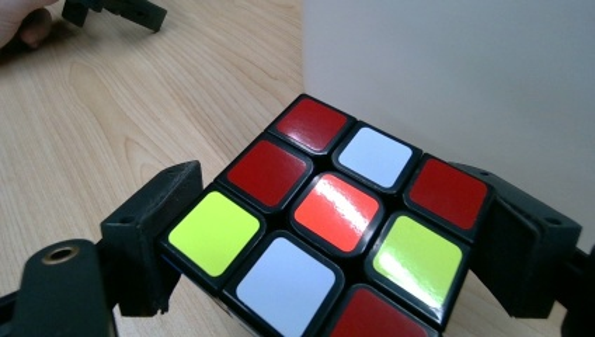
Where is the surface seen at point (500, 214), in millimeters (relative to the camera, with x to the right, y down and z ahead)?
(49, 11, 74)

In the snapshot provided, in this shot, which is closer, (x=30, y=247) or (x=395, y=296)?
(x=395, y=296)

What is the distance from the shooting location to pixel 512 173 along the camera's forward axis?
129 mm

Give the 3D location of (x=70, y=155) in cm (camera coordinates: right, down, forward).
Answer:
(-16.4, -1.0, 22.0)

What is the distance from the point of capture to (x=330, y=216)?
69 mm

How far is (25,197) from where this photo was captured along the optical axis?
0.198 meters

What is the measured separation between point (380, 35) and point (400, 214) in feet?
0.337

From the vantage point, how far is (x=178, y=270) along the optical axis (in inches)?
2.58

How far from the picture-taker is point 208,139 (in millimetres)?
228

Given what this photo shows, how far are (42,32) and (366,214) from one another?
37.0cm

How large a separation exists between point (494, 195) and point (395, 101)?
0.093m

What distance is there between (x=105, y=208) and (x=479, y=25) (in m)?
0.219

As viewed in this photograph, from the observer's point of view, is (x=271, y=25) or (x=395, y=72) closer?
(x=395, y=72)

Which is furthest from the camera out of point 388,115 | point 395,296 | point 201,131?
point 201,131

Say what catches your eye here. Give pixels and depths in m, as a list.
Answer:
- puzzle cube [337,216]: 0.069 m

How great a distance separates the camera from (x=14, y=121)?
9.45 inches

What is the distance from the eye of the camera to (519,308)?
0.069 m

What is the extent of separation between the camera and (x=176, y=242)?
2.63 inches
